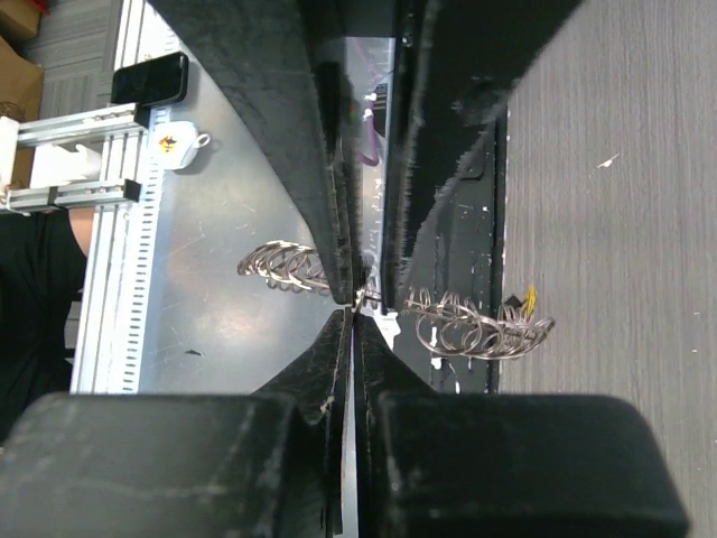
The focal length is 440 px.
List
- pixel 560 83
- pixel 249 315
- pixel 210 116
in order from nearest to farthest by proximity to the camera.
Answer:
pixel 560 83 → pixel 249 315 → pixel 210 116

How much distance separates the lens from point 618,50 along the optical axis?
45.8cm

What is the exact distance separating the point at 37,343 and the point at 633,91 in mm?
1088

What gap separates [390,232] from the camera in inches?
4.03

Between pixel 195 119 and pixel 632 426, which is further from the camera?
pixel 195 119

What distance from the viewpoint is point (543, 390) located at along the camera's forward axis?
0.437 m

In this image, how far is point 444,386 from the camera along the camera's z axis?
46.7 centimetres

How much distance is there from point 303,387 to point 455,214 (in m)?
0.428

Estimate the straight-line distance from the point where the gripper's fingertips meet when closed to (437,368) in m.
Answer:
0.345

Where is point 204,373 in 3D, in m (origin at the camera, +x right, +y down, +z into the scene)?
(-0.202, 0.136, 0.567)

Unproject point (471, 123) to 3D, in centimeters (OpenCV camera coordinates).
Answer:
(1.9, -2.5, 7.5)

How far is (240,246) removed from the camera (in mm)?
575

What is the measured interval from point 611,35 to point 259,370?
548 mm

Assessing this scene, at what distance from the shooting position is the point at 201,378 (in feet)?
1.865

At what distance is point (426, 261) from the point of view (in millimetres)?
490

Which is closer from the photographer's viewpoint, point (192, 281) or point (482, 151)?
point (482, 151)

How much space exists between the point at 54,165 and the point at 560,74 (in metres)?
0.763

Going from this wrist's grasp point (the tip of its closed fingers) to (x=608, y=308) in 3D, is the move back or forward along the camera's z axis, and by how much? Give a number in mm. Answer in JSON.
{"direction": "forward", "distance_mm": 279}

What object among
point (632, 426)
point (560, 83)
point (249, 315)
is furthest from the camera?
point (249, 315)

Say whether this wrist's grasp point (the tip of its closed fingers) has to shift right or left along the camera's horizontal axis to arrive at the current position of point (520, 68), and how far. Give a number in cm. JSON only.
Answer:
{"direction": "right", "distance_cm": 2.6}

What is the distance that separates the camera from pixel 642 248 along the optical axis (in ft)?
1.395

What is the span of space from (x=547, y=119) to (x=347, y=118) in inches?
18.02

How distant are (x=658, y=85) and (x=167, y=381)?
0.670 meters

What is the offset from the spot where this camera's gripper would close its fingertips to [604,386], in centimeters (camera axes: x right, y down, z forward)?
(23.9, 9.5, 27.1)

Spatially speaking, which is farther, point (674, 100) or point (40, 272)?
point (40, 272)

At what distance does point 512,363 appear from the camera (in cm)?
45.1

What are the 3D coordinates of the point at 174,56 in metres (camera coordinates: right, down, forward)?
(-0.273, -0.311, 0.638)
